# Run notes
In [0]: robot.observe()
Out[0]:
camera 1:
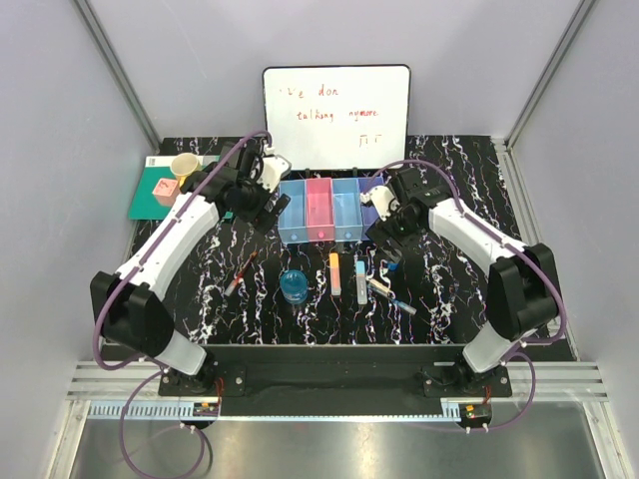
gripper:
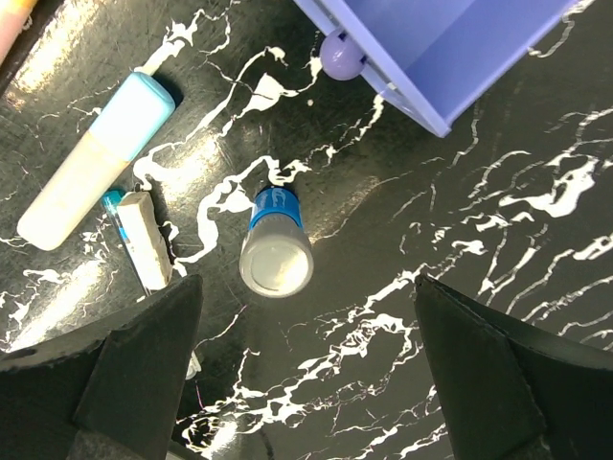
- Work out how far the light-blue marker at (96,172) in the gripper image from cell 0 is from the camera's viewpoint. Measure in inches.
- 7.4 in
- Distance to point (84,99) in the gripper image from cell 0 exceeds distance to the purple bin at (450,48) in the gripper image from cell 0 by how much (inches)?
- 1.0 in
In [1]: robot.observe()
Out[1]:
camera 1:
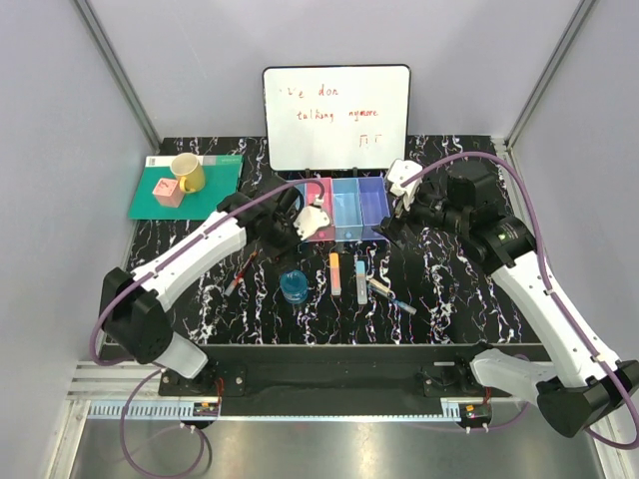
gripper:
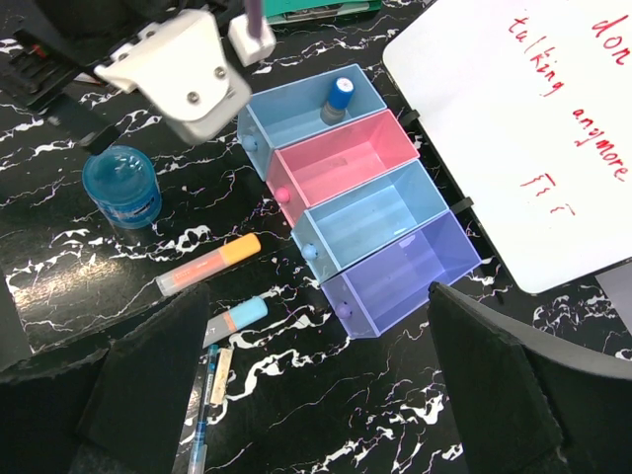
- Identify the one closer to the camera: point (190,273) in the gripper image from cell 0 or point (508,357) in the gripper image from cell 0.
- point (508,357) in the gripper image from cell 0
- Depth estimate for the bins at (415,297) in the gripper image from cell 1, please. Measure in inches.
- 18.4 in
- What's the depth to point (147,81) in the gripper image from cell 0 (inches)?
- 6.7 in
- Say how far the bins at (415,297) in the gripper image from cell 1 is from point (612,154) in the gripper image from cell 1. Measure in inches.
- 11.1 in
